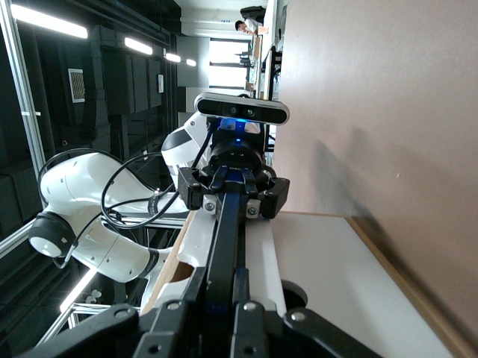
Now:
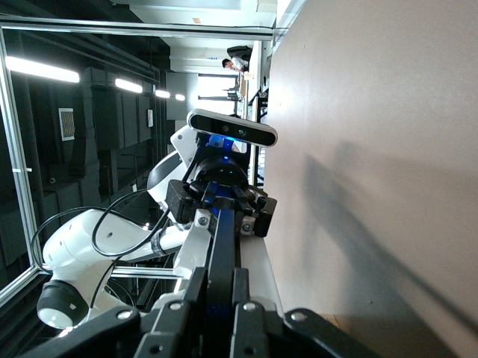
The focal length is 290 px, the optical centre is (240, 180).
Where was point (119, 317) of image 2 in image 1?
on the gripper
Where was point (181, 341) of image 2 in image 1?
on the gripper
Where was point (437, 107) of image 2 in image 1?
out of view
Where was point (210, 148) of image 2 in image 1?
moved
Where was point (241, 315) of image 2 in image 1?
on the gripper
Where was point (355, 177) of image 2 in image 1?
[387, 47]
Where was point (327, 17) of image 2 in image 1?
out of view
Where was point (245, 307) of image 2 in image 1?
on the gripper
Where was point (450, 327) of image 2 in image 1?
out of view
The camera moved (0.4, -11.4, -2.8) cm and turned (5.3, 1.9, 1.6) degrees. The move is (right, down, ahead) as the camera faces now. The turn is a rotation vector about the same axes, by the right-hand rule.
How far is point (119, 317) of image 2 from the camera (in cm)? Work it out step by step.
Same point in image 1: it moves with the camera, so can't triangulate
Depth by eye ≈ 10.8 cm
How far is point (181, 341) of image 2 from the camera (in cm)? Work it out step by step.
Same point in image 1: it moves with the camera, so can't triangulate
Depth by eye ≈ 9.3 cm
